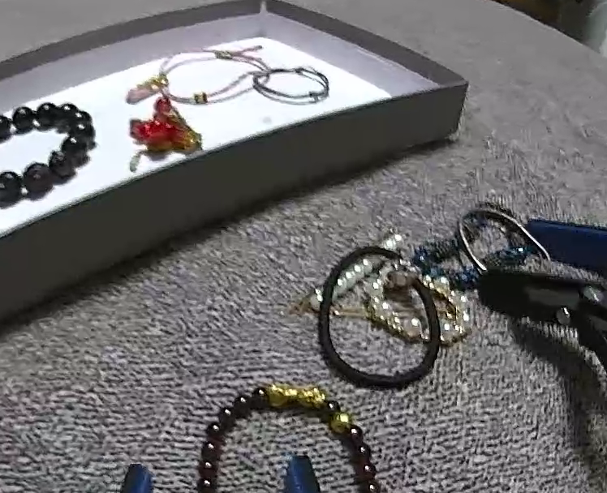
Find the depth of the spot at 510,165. 27.6 cm
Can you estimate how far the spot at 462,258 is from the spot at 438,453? 9.5 cm
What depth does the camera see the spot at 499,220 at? 23.2 cm
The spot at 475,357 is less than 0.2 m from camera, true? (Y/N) Y
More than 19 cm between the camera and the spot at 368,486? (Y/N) N
